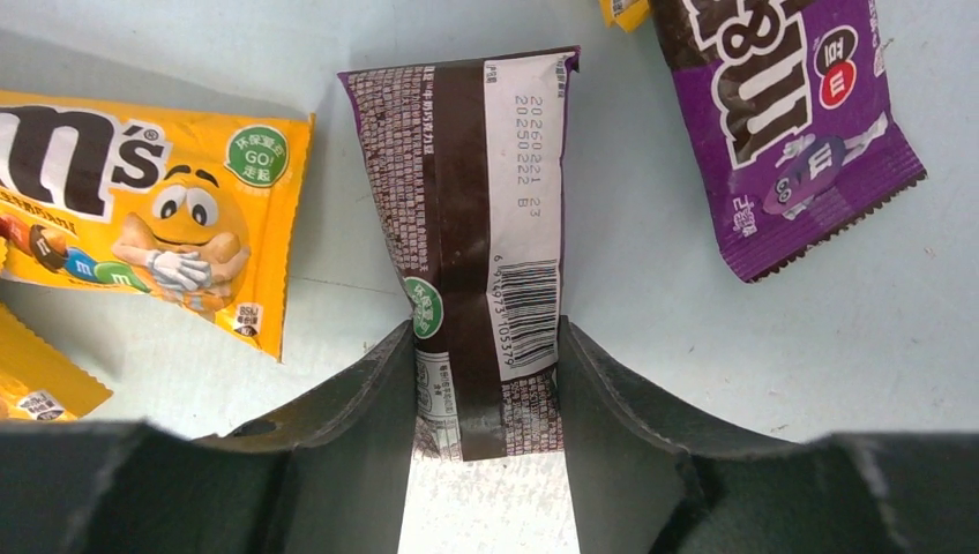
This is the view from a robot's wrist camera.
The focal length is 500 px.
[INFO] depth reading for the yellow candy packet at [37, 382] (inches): 5.2
